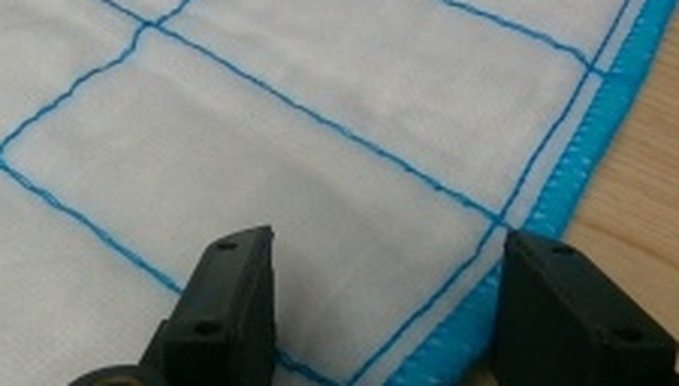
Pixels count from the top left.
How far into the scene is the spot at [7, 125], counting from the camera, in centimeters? 13.5 centimeters.
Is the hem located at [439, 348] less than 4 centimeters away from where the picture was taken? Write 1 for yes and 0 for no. 0
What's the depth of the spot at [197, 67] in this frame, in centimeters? 14.4 centimeters.
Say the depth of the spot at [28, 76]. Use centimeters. 14.3 centimeters.
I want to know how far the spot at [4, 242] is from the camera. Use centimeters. 11.9 centimeters.
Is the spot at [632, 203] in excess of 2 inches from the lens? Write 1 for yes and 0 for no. 1
